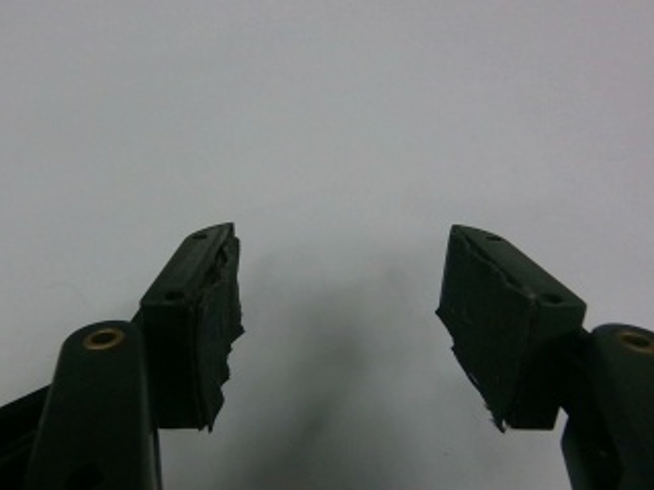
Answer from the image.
- Say the depth of point (358, 217). A rough figure will do. Don't use digits.
- Six inches
- Tell me if point (56, 35) is farther away than point (432, 178). Write 1 for yes and 0 for no.
- 1
- Which object has the greater depth, point (428, 25) or point (325, 335)?
- Point (428, 25)
- Hey, which is nearer the camera, point (95, 172) or point (240, 425)?
- Point (240, 425)
- How far from point (95, 172) is point (358, 217)? A rough figure will do. Don't use digits.
- Four inches
- Find the distance between point (325, 335) and point (428, 25). A rough figure will do. Don't use digits.
- Seven inches
- What distance is there between point (56, 35) and point (240, 425)? A rough figure will do. Don't use digits.
- Eight inches
